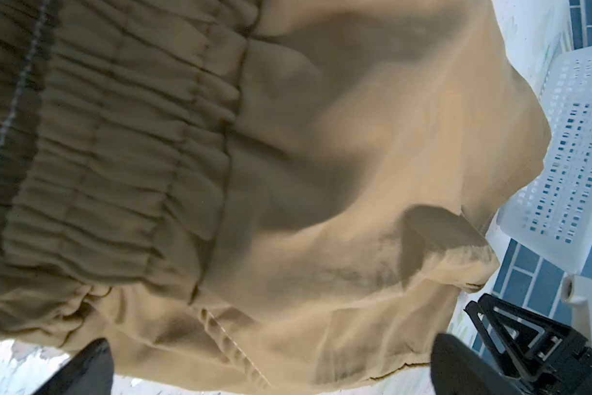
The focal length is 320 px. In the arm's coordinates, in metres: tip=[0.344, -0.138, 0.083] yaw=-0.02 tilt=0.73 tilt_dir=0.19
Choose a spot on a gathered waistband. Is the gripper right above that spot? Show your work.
Gathered waistband: pixel (129, 85)
Where the gripper would land: (161, 235)
Offset right in the image ≈ -0.013 m
Offset up in the image ≈ 0.065 m
Image right, in the arm's axes = (cos(yaw), sin(yaw)) = (cos(-0.02), sin(-0.02)) = (1.000, -0.020)
Image up, in the arm's axes = (-sin(yaw), cos(yaw)) = (0.020, 1.000)
Move = offset right × image right + offset up × image up = -0.013 × (1.000, -0.020) + 0.065 × (0.020, 1.000) = (-0.012, 0.065) m
Goal = tip + move = (0.344, -0.138) + (-0.012, 0.065) = (0.332, -0.073) m
Length of the move = √((-0.012)² + 0.065²) = 0.066 m
Lined up (within 0.02 m)? 0.066 ≥ 0.02, so no
